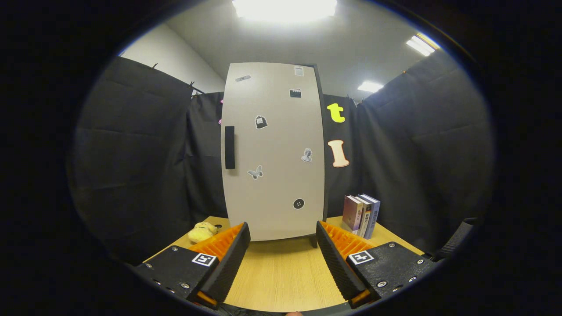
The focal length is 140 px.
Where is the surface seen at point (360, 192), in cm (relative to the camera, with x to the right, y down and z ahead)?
(77.9, 33.7, 130.1)

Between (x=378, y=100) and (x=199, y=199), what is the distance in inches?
76.35

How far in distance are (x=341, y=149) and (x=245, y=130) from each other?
122.9 cm

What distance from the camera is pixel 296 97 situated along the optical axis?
44.5 cm

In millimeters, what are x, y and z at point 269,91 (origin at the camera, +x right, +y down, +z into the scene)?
(-50, -271, 417)

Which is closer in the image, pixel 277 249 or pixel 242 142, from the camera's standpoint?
pixel 242 142

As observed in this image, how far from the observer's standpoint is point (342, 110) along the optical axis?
1.562 m

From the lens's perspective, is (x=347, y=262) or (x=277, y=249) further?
(x=277, y=249)

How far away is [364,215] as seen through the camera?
55.5 cm

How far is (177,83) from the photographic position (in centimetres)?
79.4

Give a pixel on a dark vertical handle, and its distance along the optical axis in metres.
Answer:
[229,147], 0.375 metres

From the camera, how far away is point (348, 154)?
4.577 feet

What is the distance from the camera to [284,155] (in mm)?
437

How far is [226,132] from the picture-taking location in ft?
1.219

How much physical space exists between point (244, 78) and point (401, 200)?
4.120 ft

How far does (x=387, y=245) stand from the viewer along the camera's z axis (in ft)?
0.211

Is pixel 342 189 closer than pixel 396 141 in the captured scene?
No

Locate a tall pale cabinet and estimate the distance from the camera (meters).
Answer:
(273, 149), 0.427 meters

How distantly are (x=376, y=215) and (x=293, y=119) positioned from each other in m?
0.597

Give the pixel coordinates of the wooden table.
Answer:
(281, 272)
